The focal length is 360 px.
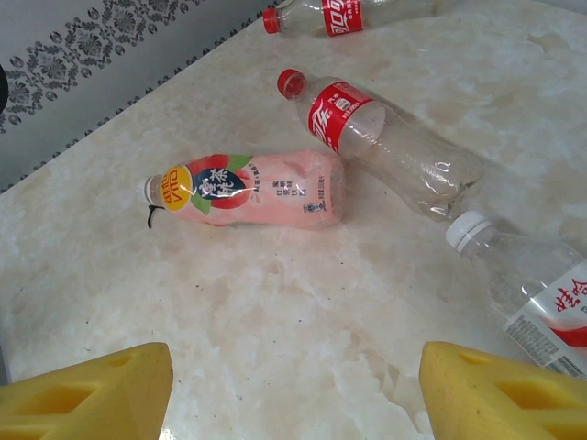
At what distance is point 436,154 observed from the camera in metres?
0.291

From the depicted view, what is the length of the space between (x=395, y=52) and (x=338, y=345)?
0.355m

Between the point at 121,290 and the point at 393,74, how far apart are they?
38.4 cm

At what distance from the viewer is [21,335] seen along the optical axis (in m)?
0.363

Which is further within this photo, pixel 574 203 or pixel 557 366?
pixel 574 203

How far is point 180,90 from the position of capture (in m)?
0.513

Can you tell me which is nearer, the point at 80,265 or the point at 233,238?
the point at 233,238

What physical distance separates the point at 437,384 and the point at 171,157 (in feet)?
1.391

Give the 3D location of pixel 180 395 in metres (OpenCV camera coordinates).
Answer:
(-0.093, 0.140, 0.293)

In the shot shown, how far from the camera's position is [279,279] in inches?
12.80

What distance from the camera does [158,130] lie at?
0.479 m

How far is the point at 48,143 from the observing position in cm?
55.1

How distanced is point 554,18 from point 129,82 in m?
0.580

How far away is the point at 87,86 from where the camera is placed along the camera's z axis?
53.8 cm

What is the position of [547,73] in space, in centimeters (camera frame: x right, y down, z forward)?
(26.1, -15.5, 36.7)

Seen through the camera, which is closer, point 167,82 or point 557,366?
point 557,366

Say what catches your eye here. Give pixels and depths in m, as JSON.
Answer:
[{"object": "red-capped cola bottle", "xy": [386, 138], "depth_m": 0.317}, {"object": "pink bottle", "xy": [248, 189], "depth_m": 0.313}, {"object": "white-capped bottle", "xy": [522, 275], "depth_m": 0.222}]

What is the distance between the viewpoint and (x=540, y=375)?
0.233 feet
